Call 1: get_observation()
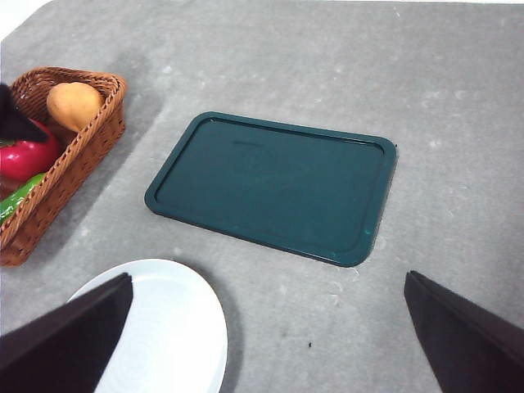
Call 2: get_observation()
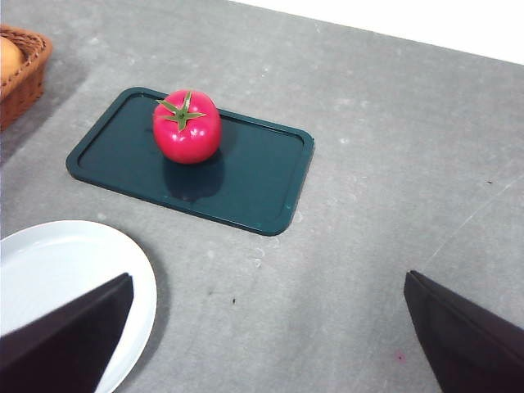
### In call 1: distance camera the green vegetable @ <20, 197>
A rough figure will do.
17 inches.

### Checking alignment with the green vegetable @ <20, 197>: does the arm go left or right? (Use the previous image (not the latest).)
Left.

